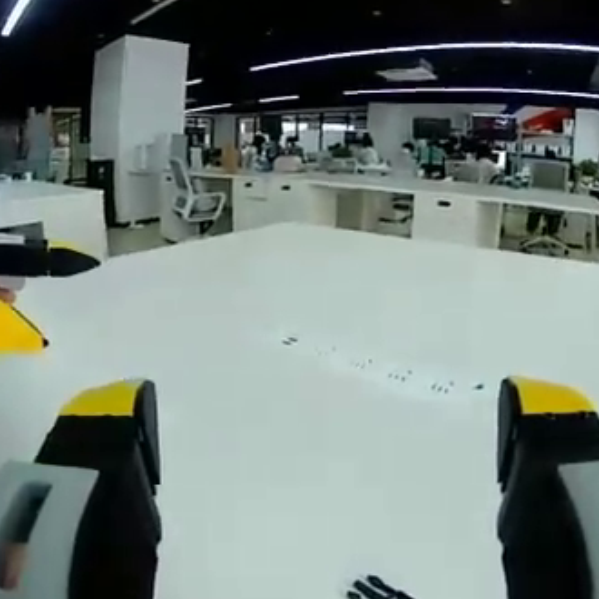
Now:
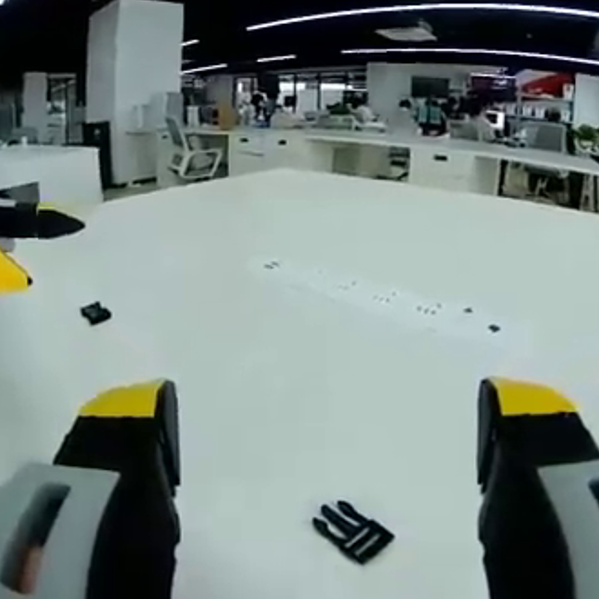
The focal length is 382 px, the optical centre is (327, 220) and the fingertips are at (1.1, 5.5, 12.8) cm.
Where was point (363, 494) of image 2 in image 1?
[388, 568]
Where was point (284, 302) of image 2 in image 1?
[295, 374]
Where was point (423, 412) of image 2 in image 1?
[440, 489]
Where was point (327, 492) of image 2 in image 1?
[357, 568]
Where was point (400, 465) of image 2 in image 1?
[420, 540]
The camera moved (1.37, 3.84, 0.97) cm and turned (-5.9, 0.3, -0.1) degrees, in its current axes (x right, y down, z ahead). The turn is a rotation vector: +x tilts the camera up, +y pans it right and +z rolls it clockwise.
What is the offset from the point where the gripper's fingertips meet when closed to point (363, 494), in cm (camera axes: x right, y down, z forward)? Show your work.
In image 1: (388, 568)
Lens distortion: too large to triangulate
Depth ~ 13.8 cm
Right of the camera ~ 1.6 cm
Down from the camera ~ 12.3 cm
Offset = (right, down, depth) - fingertips = (1.6, 12.3, 13.8) - (1.1, 5.5, 12.8) = (0.5, 6.8, 1.0) cm
Would the fingertips close on that exact spot? no
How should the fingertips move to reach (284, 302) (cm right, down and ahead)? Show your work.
In image 1: (295, 374)
Lens distortion: too large to triangulate
Depth ~ 32.1 cm
Right of the camera ~ -3.8 cm
Down from the camera ~ 7.0 cm
Offset = (right, down, depth) - fingertips = (-3.8, 7.0, 32.1) - (1.1, 5.5, 12.8) = (-4.9, 1.5, 19.3) cm
Would the fingertips close on that exact spot? no
